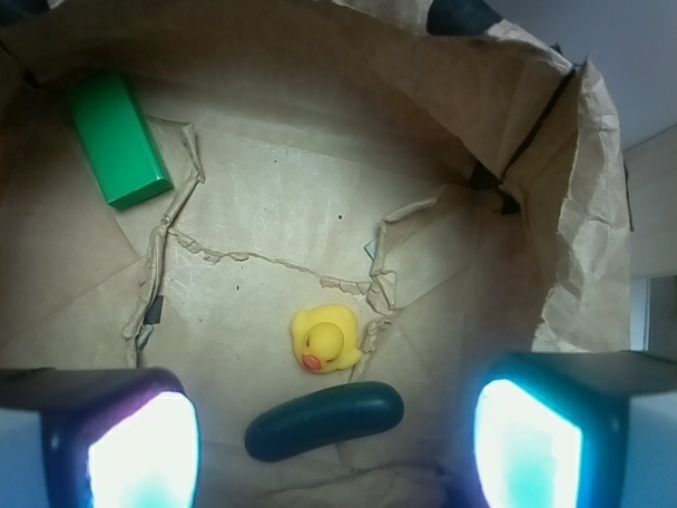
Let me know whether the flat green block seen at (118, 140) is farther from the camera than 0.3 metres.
No
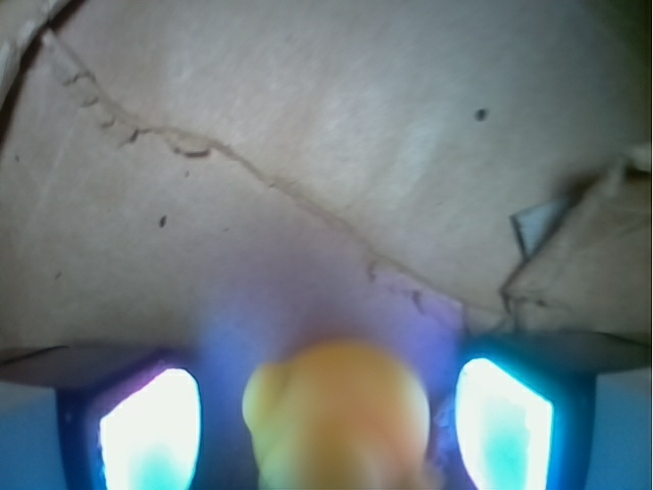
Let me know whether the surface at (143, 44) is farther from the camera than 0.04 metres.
Yes
